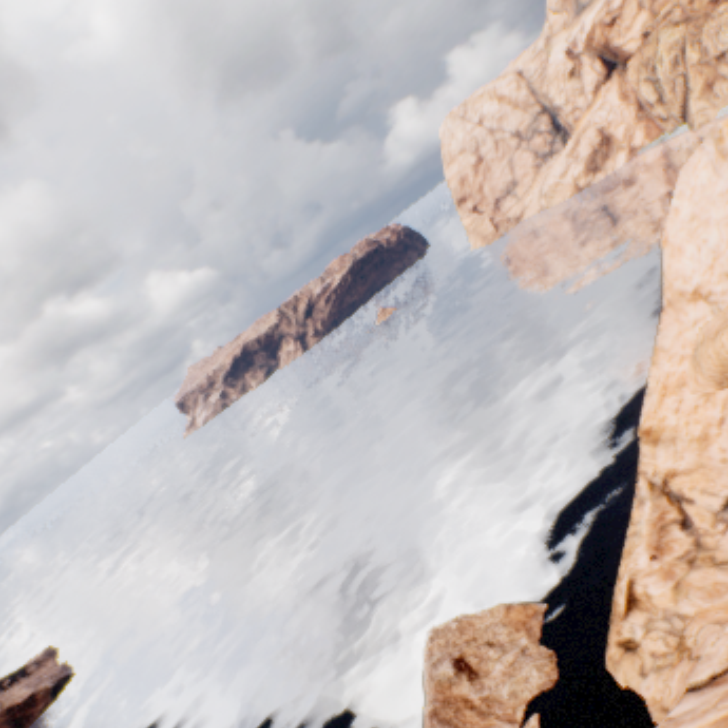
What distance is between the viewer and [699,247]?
3005 centimetres

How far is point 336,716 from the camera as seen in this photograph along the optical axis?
142 feet

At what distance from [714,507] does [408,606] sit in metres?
25.6

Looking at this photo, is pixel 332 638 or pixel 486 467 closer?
pixel 332 638

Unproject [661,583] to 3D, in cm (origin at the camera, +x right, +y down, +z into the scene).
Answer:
(1420, 1058, 3082)

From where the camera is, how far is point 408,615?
1919 inches

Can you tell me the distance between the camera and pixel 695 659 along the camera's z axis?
2631 centimetres

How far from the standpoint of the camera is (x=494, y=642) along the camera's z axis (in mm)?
38670

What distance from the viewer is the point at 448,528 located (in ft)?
186

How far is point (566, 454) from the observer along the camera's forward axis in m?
54.9

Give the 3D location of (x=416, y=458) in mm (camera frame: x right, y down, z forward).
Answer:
(5992, 11215, 75334)

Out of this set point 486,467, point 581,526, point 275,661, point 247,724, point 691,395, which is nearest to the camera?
point 691,395

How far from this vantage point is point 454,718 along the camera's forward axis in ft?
112

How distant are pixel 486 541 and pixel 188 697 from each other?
32.9m

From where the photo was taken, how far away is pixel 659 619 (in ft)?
100

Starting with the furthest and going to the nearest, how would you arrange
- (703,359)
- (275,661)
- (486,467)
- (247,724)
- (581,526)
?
(486,467) → (275,661) → (247,724) → (581,526) → (703,359)

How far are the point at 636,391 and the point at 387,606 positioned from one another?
89.8 ft

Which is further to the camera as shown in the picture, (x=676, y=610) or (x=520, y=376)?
(x=520, y=376)

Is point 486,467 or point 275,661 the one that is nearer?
point 275,661

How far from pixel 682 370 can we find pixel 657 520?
24.8ft

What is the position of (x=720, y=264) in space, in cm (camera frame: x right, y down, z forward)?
(1474, -378, 2901)

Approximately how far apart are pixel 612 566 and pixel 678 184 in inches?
850

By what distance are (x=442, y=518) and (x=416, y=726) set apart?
75.9ft
